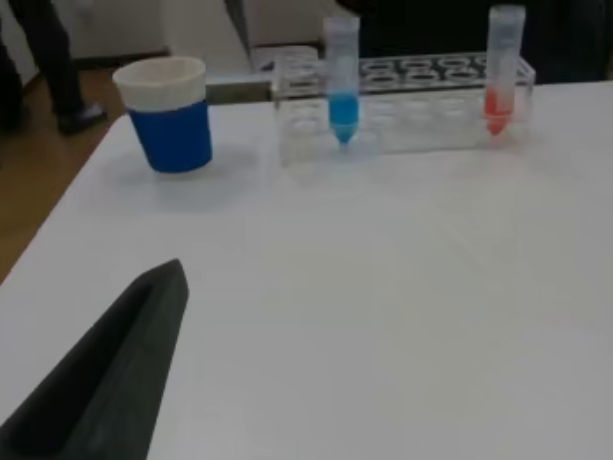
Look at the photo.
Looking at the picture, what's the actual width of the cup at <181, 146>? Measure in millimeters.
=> roughly 64 millimeters
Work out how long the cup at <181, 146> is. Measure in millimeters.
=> roughly 106 millimeters
